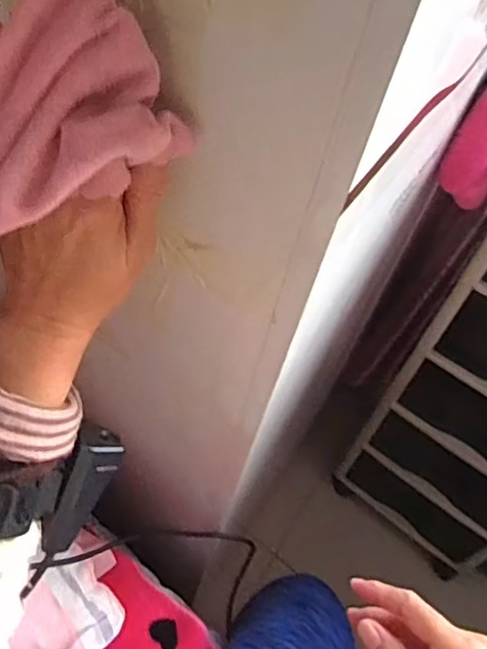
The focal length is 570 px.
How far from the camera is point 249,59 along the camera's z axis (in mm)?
224

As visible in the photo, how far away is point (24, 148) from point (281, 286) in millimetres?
157

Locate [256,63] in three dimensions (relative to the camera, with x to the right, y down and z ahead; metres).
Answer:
(0.005, -0.110, 0.224)

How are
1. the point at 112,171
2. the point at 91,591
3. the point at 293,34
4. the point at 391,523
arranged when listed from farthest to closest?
the point at 391,523 > the point at 91,591 > the point at 112,171 > the point at 293,34

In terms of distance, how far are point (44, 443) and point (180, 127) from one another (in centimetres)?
16.8

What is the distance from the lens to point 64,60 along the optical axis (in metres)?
0.21

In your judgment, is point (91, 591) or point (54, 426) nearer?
point (54, 426)

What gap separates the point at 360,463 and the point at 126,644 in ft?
2.32

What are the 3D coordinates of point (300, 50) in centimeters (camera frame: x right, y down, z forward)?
(2.1, -10.8, 21.1)

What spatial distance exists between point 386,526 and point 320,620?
0.73 metres

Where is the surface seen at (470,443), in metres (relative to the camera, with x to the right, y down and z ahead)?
(0.337, 0.168, 0.996)

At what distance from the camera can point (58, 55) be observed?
0.672 feet

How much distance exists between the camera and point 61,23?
0.663 ft

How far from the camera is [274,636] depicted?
640mm

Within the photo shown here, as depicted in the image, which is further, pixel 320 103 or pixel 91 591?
pixel 91 591

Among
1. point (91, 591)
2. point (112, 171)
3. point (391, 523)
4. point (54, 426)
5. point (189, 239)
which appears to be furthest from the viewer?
point (391, 523)

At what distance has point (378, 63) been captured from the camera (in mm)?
200

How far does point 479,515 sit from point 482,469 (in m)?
0.15

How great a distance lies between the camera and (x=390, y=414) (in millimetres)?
1074

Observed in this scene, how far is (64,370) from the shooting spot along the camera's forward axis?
29.4 cm

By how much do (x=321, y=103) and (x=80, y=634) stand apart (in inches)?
20.90

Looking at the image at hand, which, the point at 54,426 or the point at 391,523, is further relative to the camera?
the point at 391,523

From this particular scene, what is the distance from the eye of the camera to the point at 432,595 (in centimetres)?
137.9
